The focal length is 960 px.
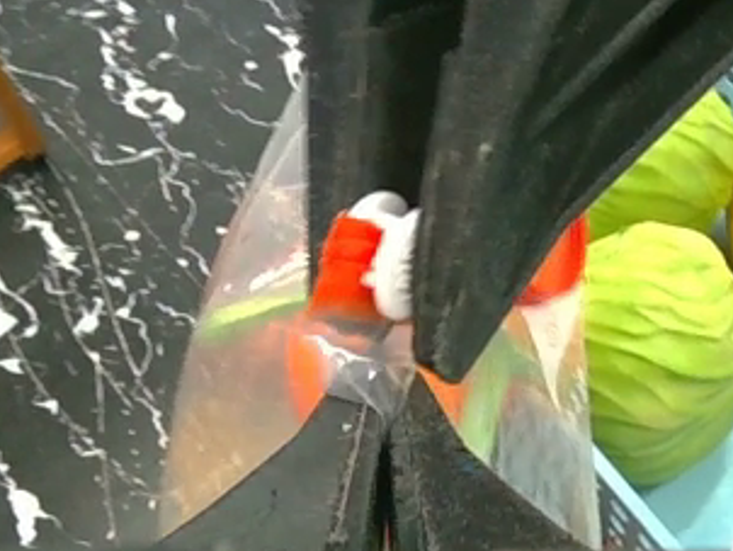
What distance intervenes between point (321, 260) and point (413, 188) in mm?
19

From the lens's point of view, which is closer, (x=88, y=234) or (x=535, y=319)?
(x=535, y=319)

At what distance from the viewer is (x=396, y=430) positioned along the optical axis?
11.6 centimetres

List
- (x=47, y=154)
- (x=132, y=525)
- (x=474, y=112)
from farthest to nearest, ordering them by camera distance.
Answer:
(x=47, y=154)
(x=132, y=525)
(x=474, y=112)

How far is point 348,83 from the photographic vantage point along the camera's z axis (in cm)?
12.0

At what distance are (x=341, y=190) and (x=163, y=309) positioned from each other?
37.0cm

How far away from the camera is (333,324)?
0.128 m

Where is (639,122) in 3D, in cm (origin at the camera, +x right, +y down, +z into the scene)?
(3.9, -2.2, 13.5)

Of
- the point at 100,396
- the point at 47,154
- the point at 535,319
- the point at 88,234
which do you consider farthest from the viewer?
the point at 47,154

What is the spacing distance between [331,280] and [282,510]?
42 millimetres

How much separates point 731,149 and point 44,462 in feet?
1.097

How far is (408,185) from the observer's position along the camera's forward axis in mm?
135

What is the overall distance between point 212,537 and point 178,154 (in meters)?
0.480

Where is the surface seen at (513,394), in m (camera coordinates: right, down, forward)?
(0.025, 0.020, 0.161)

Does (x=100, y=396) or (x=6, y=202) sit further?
(x=6, y=202)

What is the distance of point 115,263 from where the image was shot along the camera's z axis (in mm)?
504

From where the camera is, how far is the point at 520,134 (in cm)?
11.8

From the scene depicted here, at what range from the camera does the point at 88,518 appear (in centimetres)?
42.3

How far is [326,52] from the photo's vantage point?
12.1cm

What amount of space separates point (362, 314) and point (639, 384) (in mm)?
229

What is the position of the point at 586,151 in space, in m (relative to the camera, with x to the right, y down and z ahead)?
(0.032, -0.018, 0.136)

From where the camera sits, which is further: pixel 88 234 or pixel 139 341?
pixel 88 234

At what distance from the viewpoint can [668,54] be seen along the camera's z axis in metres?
0.136
